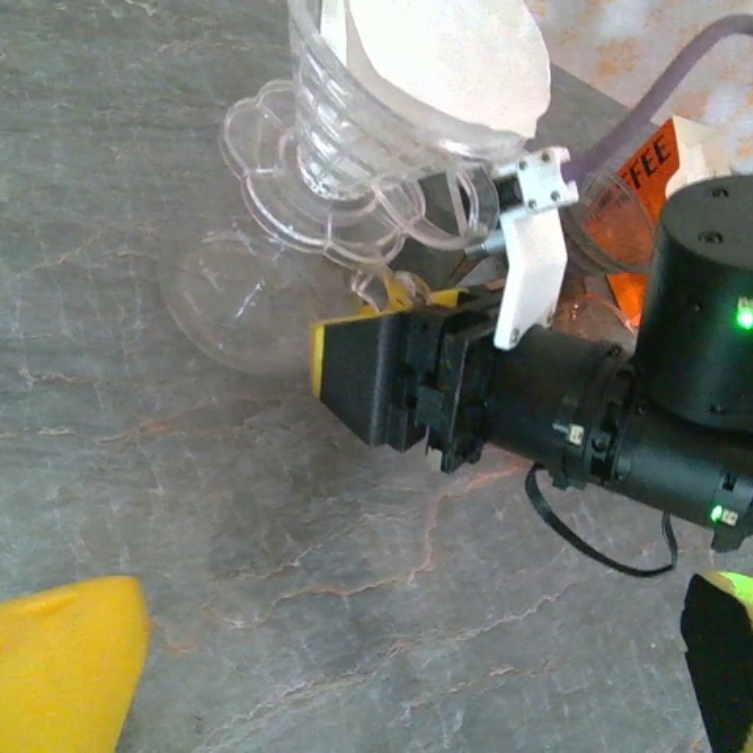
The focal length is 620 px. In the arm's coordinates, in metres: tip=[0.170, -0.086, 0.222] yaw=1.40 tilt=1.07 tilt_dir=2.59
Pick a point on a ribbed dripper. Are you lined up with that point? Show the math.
Ribbed dripper: at (367, 157)
Spot straight below the gripper: (130, 675)
Error right in the image ≈ 0.016 m
Error up in the image ≈ 0.156 m
Image right, in the arm's axes = (cos(yaw), sin(yaw)) = (cos(1.40), sin(1.40)) = (0.170, 0.985)
Image up, in the arm's axes = (-sin(yaw), cos(yaw)) = (-0.985, 0.170)
Move = error right × image right + error up × image up = 0.016 × (0.170, 0.985) + 0.156 × (-0.985, 0.170) = (-0.151, 0.042) m
New position = tip + move = (0.170, -0.086) + (-0.151, 0.042) = (0.019, -0.044) m
Length of the move = √((-0.151)² + 0.042²) = 0.157 m
Lined up (within 0.02 m)? 0.157 ≥ 0.02, so no
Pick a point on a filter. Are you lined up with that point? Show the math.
Filter: at (436, 54)
Spot straight below the gripper: (130, 675)
Error right in the image ≈ 0.020 m
Error up in the image ≈ 0.170 m
Image right, in the arm's axes = (cos(yaw), sin(yaw)) = (cos(1.40), sin(1.40)) = (0.170, 0.985)
Image up, in the arm's axes = (-sin(yaw), cos(yaw)) = (-0.985, 0.170)
Move = error right × image right + error up × image up = 0.020 × (0.170, 0.985) + 0.170 × (-0.985, 0.170) = (-0.164, 0.049) m
New position = tip + move = (0.170, -0.086) + (-0.164, 0.049) = (0.006, -0.037) m
Length of the move = √((-0.164)² + 0.049²) = 0.171 m
Lined up (within 0.02 m)? 0.171 ≥ 0.02, so no
